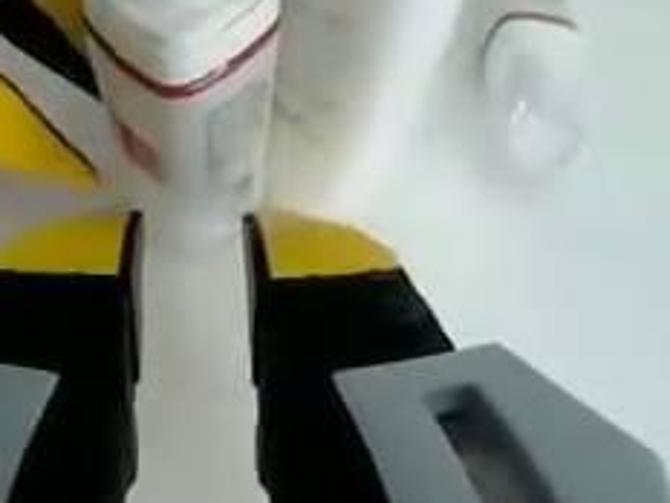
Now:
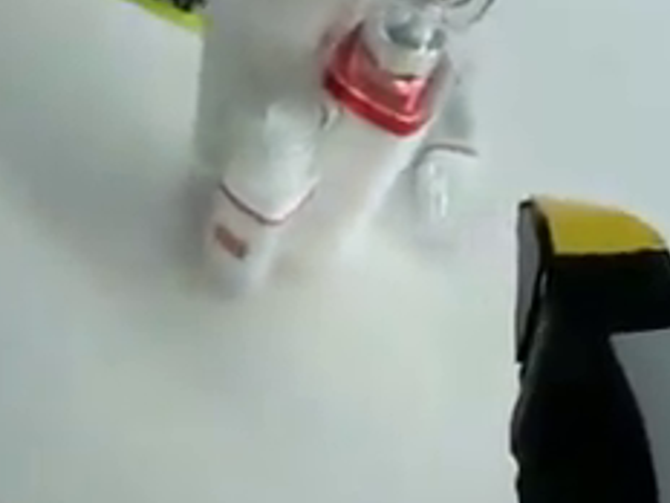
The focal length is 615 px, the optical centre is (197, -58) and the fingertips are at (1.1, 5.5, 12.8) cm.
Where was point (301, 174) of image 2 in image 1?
out of view
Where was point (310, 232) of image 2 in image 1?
[288, 137]
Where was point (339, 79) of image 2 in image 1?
out of view
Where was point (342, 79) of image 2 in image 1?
out of view
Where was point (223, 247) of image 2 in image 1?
[135, 163]
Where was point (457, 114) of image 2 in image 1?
out of view
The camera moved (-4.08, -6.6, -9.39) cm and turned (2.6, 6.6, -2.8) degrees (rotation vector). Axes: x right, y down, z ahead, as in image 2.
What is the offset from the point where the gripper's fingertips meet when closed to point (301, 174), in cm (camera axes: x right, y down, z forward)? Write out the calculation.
Match in image 1: out of view, so can't triangulate
Estimated depth ≈ 18.7 cm
Right of the camera ≈ 3.4 cm
Down from the camera ≈ 7.5 cm
Offset = (right, down, depth) - fingertips = (3.4, 7.5, 18.7) - (1.1, 5.5, 12.8) = (2.3, 2.0, 5.9) cm
Between the fingers? no
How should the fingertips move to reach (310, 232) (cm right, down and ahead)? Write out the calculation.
Match in image 1: (288, 137)
Lens distortion: too large to triangulate
Estimated depth ≈ 22.5 cm
Right of the camera ≈ 4.5 cm
Down from the camera ≈ 11.7 cm
Offset = (right, down, depth) - fingertips = (4.5, 11.7, 22.5) - (1.1, 5.5, 12.8) = (3.4, 6.2, 9.7) cm
Between the fingers? no
